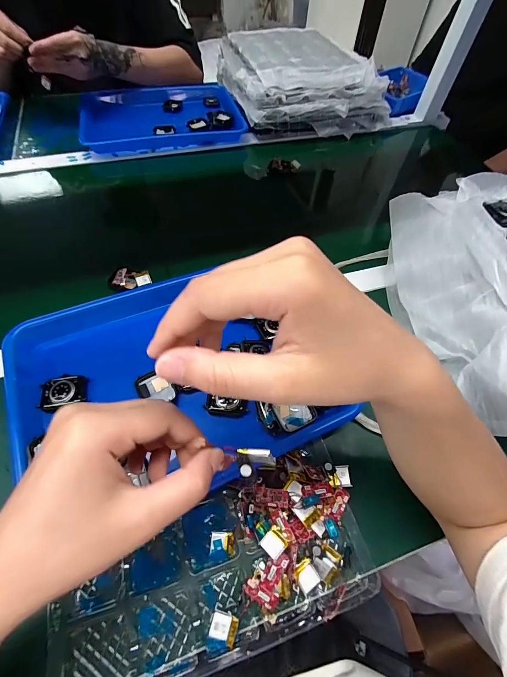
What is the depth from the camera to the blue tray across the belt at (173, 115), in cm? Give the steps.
Opposite edges: (79, 127), (242, 112)
Real size across the line of sight ≈ 35.7 cm
Size in pixels = √((242 − 79)² + (127 − 112)²) = 164 px
Focal length ≈ 320 px
Distance from the camera = focal length × real size ÷ size in pixels = 320 × 35.7 ÷ 164 = 69.7 cm
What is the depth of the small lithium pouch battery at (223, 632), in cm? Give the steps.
Opposite edges: (228, 612), (219, 642)
Real size across the line of sight ≈ 2.4 cm
Size in pixels = √((228 − 219)² + (642 − 612)²) = 31 px
Distance from the camera = focal length × real size ÷ size in pixels = 320 × 2.4 ÷ 31 = 24.8 cm
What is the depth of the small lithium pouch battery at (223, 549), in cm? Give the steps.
Opposite edges: (221, 531), (221, 562)
Real size across the line of sight ≈ 2.7 cm
Size in pixels = 562 − 531 = 31 px
Distance from the camera = focal length × real size ÷ size in pixels = 320 × 2.7 ÷ 31 = 27.9 cm
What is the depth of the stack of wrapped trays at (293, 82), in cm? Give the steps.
Opposite edges: (217, 78), (388, 86)
Real size across the line of sight ≈ 38.6 cm
Size in pixels = √((388 − 217)² + (86 − 78)²) = 171 px
Distance from the camera = focal length × real size ÷ size in pixels = 320 × 38.6 ÷ 171 = 72.2 cm
